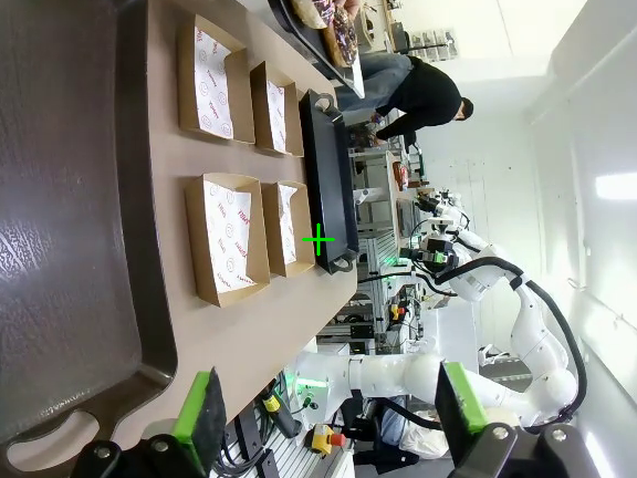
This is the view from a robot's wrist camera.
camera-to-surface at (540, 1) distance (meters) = 3.37
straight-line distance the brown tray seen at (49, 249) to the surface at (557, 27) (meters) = 4.97
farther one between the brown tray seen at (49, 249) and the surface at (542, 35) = surface at (542, 35)
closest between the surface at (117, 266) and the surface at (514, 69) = surface at (117, 266)
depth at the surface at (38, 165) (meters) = 0.24
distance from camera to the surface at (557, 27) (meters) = 3.50
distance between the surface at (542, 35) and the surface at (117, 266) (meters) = 5.01
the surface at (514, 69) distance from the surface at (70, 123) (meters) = 5.09
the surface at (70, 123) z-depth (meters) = 0.27
